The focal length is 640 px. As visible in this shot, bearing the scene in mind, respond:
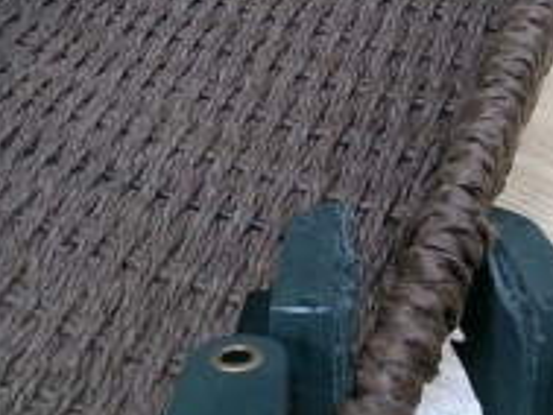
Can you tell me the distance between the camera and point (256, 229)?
0.205 meters

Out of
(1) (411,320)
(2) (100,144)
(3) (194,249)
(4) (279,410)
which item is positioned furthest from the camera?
(2) (100,144)

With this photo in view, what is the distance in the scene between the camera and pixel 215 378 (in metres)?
0.068

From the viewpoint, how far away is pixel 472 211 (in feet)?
0.297

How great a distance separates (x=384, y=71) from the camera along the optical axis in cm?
23.2

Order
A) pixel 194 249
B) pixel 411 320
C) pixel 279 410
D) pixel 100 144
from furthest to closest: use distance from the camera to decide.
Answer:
pixel 100 144 → pixel 194 249 → pixel 411 320 → pixel 279 410

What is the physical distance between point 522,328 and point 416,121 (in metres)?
0.149

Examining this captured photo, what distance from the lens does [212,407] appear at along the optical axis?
0.209 feet

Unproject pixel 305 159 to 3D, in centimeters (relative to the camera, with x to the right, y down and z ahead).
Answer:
(1.1, -1.6, 21.7)

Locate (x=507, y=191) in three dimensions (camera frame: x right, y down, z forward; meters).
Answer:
(0.083, -0.006, 0.219)

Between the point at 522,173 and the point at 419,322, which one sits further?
the point at 522,173

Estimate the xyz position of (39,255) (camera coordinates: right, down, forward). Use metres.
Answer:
(-0.075, 0.016, 0.215)

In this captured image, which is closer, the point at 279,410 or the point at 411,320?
the point at 279,410

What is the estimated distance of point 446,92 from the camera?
22.1 centimetres

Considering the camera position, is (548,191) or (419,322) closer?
(419,322)

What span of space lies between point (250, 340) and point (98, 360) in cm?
12.9

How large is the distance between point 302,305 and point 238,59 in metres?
0.182

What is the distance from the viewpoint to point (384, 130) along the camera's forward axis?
21.7cm

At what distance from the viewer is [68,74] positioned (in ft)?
0.844

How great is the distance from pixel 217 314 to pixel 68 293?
49mm

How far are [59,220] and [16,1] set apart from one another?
0.390ft

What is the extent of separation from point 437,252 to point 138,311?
12.9 centimetres

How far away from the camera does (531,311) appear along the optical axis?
0.075 m
